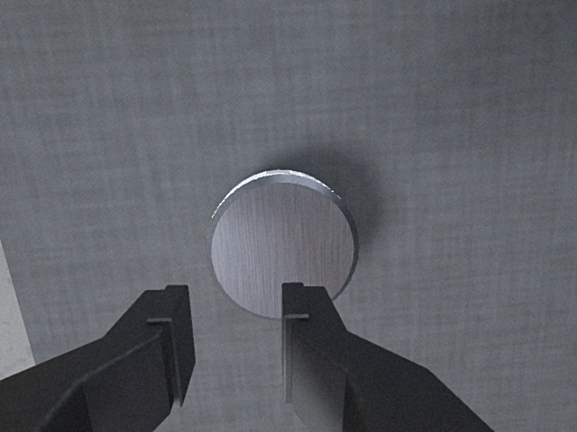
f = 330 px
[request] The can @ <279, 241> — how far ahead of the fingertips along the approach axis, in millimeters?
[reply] 89 mm
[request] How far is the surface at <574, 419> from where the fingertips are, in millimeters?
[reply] 320 mm
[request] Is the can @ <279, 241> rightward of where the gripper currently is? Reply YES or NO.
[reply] YES
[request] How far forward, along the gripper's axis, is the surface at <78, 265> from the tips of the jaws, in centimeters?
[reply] 12.2 cm
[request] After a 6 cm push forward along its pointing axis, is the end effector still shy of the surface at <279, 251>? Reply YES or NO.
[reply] YES
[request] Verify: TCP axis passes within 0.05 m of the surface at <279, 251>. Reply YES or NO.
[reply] YES
